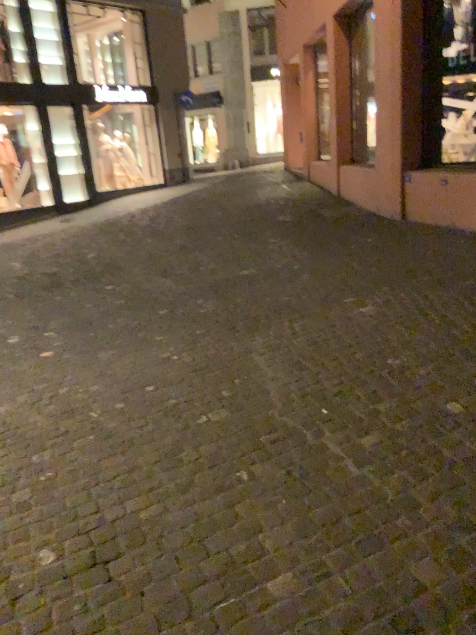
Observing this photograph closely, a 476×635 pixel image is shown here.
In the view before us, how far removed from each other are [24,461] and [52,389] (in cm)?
95

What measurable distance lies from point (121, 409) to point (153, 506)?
1.06 meters

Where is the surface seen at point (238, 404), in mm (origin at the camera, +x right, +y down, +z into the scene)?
(6, 536, 3025)

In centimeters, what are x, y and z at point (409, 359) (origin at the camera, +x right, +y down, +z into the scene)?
(105, 30, 322)

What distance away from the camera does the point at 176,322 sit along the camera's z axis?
15.5ft

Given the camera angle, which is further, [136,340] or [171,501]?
[136,340]

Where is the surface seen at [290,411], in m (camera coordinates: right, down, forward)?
(0.29, 0.54, 2.84)

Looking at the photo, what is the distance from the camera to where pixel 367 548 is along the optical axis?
180 cm

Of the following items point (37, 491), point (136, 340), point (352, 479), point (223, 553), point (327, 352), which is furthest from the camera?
point (136, 340)

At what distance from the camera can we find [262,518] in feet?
6.68

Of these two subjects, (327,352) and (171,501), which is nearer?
(171,501)

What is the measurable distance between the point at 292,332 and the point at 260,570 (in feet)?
7.72

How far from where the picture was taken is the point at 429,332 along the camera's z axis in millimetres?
3596

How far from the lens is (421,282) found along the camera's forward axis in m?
4.67

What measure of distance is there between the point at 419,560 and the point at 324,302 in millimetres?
2988

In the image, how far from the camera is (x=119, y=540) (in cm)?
205

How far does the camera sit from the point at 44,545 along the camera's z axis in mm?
2102

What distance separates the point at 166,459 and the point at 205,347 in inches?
59.2

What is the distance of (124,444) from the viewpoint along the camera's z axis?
278cm

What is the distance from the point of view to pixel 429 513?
1917mm

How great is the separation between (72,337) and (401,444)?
3304 millimetres

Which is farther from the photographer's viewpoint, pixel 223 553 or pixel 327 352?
pixel 327 352

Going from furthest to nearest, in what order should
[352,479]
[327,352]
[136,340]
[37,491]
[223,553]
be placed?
[136,340], [327,352], [37,491], [352,479], [223,553]
